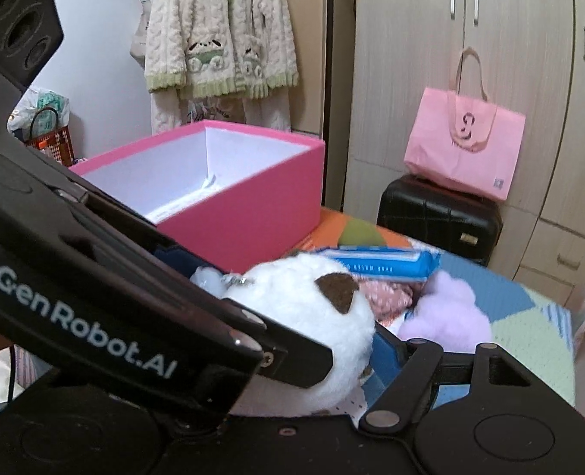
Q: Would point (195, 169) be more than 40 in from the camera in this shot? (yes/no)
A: No
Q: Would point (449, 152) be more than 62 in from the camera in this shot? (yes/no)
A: No
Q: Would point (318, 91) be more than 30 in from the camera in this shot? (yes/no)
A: Yes
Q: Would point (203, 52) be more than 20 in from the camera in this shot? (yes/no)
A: Yes
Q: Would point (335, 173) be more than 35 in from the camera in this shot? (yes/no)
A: Yes
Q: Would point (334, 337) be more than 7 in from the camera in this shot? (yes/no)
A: No
